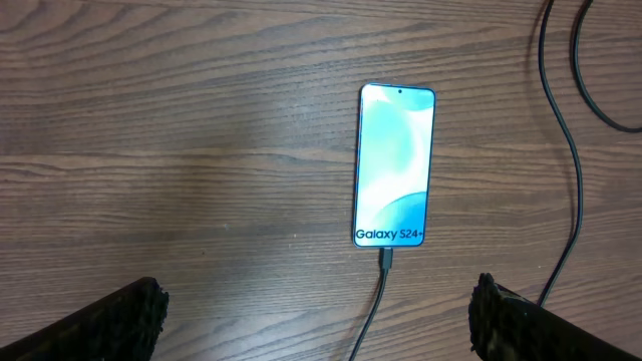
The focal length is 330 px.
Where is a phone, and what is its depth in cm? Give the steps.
Position in the image: (397, 105)
Opposite edges: (388, 246), (399, 86)
Size in the image = √((399 − 388)² + (246 − 86)²) = 160 px
Real size ≈ 15.6 cm
Depth = focal length × real size ÷ size in the image = 330 × 15.6 ÷ 160 = 32.2 cm
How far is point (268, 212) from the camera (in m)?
0.309
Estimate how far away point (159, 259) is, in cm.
29.5
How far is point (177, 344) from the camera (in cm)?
30.8
